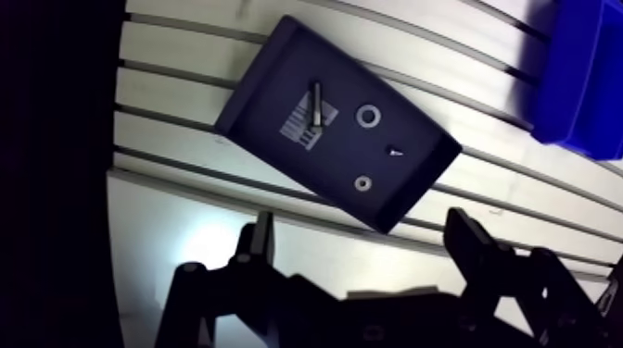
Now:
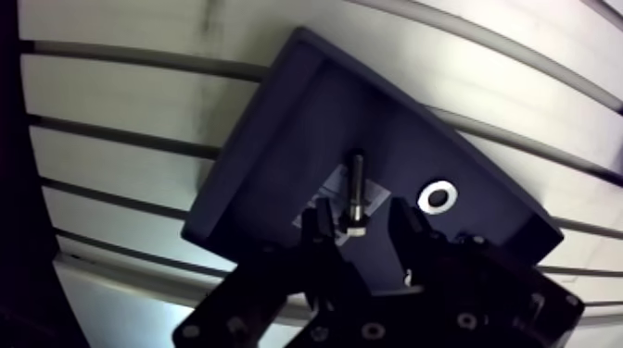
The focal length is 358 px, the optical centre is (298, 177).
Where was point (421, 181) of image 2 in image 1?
[356, 104]
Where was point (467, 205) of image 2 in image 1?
[389, 124]
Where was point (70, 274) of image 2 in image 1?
[117, 180]
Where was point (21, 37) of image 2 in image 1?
[126, 10]
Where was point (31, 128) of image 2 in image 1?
[119, 68]
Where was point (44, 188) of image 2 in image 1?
[115, 112]
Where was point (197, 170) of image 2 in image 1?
[224, 97]
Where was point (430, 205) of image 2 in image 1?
[364, 121]
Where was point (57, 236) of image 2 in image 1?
[115, 153]
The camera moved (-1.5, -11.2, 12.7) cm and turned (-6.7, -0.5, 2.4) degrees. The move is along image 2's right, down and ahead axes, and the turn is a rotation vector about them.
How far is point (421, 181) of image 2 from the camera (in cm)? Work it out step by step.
In image 1: (356, 104)
Lens distortion: small
Corrected for the turn = (356, 104) rotated by (6.7, 0.5, -2.4) degrees = (357, 56)
Parallax in y = 56 - 181 = -125 px
Pixels from centre = 56 - 177 = -121 px
Depth = (focal length * move down - pixels from centre * move ahead) / parallax = (358 * (-11.2) - (-121) * 12.7) / (-125) = (-4009.6 - (-1536.7)) / (-125) = -2472.9 / (-125) = 19.8 cm
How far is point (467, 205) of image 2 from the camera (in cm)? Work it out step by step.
In image 1: (389, 124)
Lens distortion: too large to triangulate
Depth ≈ 20.2 cm
